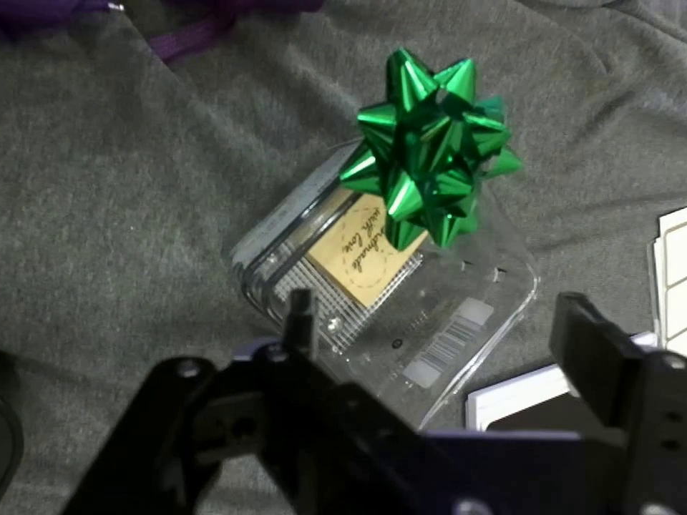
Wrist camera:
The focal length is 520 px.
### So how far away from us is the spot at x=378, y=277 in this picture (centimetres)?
25.9 centimetres

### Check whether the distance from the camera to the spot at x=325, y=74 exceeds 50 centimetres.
No

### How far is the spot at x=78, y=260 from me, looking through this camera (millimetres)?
243 millimetres

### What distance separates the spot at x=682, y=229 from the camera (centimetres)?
44.5 centimetres

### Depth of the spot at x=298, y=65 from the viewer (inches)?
10.6 inches

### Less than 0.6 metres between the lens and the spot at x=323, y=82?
Yes

